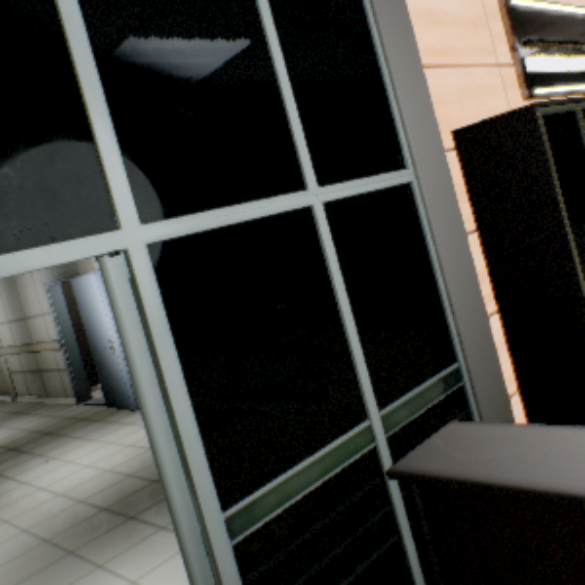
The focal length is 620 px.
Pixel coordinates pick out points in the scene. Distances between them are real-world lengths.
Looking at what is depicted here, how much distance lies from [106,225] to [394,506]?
182 cm

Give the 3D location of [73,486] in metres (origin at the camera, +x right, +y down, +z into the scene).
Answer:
(-2.15, 1.90, 6.59)

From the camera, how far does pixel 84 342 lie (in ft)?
38.7

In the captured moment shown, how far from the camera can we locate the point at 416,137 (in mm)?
3303

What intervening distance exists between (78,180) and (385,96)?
1784 millimetres

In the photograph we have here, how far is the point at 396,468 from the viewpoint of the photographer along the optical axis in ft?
5.63

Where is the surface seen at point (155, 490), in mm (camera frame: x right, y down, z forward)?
(-1181, 1711, 5770)

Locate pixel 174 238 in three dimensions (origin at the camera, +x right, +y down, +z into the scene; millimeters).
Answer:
(-430, -212, 2360)

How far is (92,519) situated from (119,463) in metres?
1.40

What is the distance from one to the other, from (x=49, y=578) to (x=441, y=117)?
13.4 feet

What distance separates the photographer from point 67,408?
10.9m

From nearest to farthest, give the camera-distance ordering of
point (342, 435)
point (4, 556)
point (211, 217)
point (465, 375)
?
1. point (211, 217)
2. point (342, 435)
3. point (465, 375)
4. point (4, 556)

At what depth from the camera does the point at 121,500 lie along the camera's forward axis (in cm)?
578

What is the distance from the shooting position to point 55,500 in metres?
6.33

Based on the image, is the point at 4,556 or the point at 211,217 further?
the point at 4,556

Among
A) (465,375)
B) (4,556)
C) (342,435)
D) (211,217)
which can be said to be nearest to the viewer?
(211,217)

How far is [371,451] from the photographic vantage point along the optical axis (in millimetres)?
2916

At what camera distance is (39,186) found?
206 cm

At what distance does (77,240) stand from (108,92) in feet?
1.86

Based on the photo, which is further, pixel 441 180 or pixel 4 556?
pixel 4 556

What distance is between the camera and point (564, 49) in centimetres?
464

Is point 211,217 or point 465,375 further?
point 465,375

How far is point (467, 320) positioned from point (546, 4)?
110 inches
